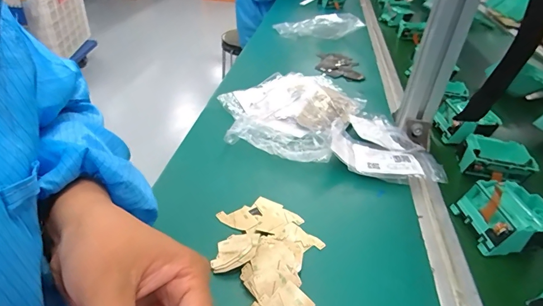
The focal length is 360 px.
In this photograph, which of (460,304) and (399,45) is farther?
(399,45)

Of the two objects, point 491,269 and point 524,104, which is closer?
point 491,269

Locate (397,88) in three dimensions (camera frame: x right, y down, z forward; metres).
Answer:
(0.239, -0.122, 0.679)

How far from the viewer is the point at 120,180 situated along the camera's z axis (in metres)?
0.257

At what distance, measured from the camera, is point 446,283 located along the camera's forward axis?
33.2 cm

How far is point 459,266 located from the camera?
0.352m

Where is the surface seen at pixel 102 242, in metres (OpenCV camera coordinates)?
(-0.094, 0.050, 0.198)

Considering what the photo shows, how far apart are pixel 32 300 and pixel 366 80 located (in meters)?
0.636

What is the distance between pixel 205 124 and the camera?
0.547 metres

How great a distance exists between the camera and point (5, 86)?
0.697ft

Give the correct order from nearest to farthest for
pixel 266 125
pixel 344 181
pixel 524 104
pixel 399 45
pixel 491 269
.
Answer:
pixel 491 269
pixel 344 181
pixel 266 125
pixel 524 104
pixel 399 45

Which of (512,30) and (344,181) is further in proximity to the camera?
(512,30)

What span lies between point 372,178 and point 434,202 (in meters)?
0.076

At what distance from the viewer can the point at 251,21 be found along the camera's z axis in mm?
1424

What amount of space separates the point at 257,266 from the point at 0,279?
19.2 centimetres

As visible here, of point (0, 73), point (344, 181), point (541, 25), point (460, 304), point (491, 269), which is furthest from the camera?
point (344, 181)

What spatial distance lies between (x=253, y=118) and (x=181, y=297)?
36.6 cm

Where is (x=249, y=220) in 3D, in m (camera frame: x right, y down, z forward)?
(-0.023, 0.071, 0.377)

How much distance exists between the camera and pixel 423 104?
49.6 cm

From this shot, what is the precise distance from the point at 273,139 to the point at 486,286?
11.29 inches

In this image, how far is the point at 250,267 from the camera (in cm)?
31.7

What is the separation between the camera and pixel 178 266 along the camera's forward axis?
207mm

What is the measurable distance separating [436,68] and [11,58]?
45.3 centimetres
